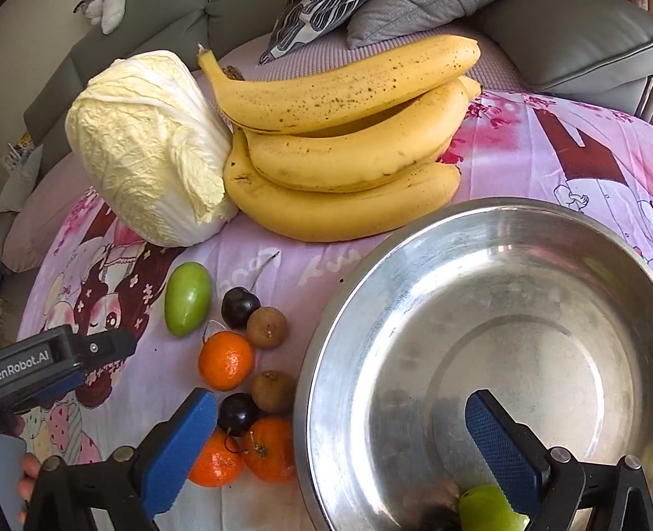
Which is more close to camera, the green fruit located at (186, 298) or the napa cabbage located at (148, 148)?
The napa cabbage.
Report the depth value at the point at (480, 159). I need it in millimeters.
215 millimeters.
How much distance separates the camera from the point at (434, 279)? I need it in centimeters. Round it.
17 centimeters.
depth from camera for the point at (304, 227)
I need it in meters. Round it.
0.20 meters.
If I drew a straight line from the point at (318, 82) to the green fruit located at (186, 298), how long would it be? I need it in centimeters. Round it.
16 centimeters.
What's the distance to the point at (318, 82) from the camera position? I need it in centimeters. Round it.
15 centimeters.
